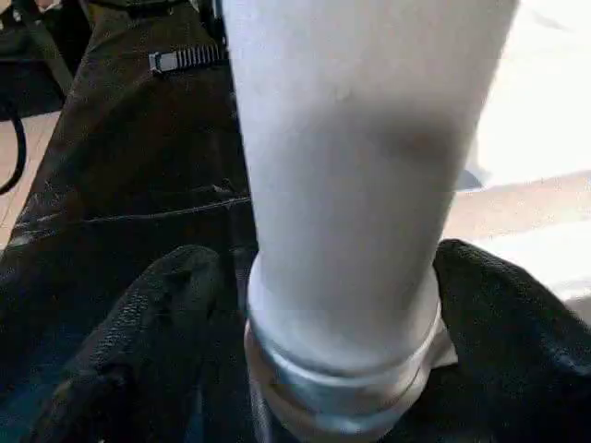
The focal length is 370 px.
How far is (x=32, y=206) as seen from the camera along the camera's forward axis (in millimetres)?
219

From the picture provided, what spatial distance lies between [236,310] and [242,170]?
4.13 inches

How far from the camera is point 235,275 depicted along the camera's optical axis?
18.1 centimetres

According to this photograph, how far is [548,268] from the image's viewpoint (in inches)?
6.48

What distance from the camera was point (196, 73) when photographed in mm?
332

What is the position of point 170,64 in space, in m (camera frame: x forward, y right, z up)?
(0.334, -0.112, 0.148)

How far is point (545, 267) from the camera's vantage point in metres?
0.165

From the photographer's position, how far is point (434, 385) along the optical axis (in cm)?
14.4

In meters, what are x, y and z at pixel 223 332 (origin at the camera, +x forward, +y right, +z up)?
(0.163, -0.031, -0.049)

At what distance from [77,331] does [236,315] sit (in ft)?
0.239

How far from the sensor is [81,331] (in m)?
0.165

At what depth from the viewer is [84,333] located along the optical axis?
0.540 feet

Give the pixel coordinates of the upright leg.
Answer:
(343, 185)

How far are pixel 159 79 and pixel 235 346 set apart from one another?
267 mm

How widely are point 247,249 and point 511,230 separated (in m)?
0.133
